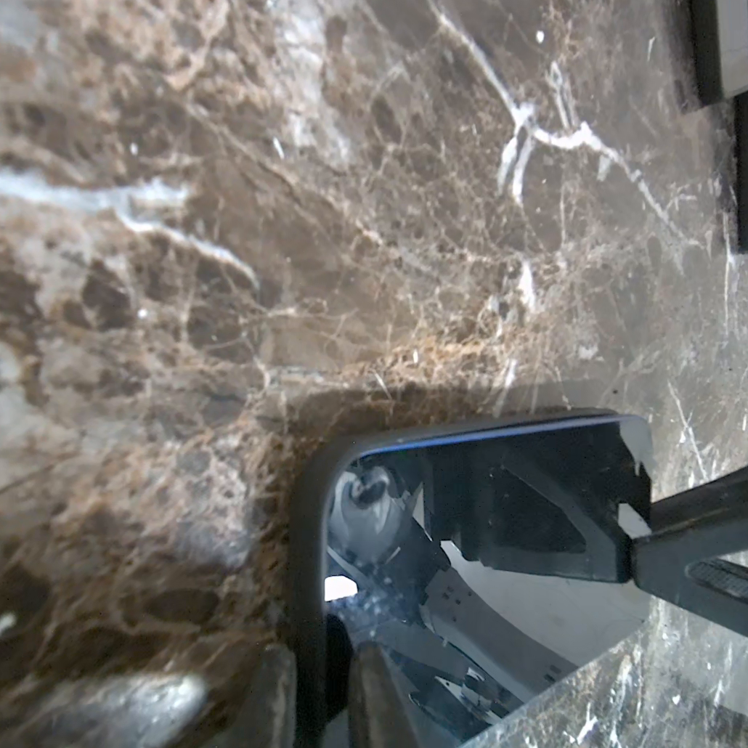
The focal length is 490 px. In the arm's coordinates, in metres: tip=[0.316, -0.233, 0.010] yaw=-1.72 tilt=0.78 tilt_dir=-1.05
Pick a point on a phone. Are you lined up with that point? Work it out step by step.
Phone: pixel (463, 533)
Spot straight below the gripper: (314, 678)
Error right in the picture: about 0.048 m
Error up in the picture: about 0.018 m
Picture right, in the arm's axes = (cos(yaw), sin(yaw)) = (cos(-1.72), sin(-1.72)) = (-0.149, -0.989)
Picture up, in the arm's axes = (-sin(yaw), cos(yaw)) = (0.989, -0.149)
Move = error right * picture right + error up * picture up = 0.048 * (-0.149, -0.989) + 0.018 * (0.989, -0.149) = (0.011, -0.050) m
Target = tip + move = (0.316, -0.233) + (0.011, -0.050) = (0.327, -0.283) m
Length of the move = sqrt(0.011^2 + (-0.050)^2) = 0.051 m
Lined up (within 0.02 m)? 0.051 >= 0.02, so no
